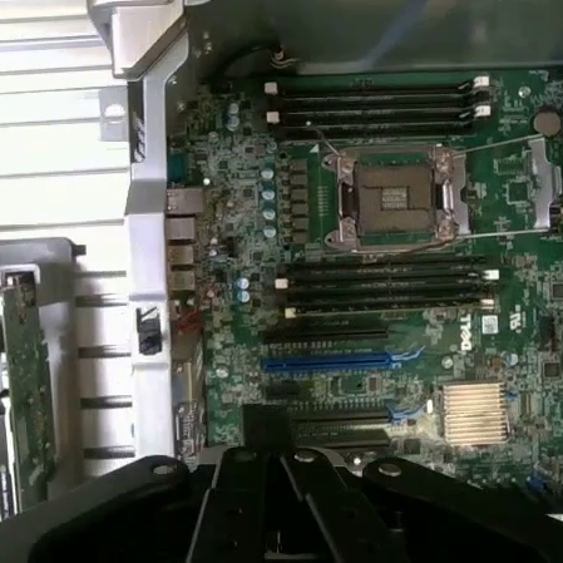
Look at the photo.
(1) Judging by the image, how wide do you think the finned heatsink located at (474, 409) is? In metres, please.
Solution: My estimate is 0.046 m.
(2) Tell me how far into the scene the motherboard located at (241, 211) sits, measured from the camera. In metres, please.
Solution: 0.356 m.
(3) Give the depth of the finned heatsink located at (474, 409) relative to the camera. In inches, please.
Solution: 13.9 in from the camera.
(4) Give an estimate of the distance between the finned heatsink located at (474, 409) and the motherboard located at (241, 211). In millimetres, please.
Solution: Approximately 220 mm.
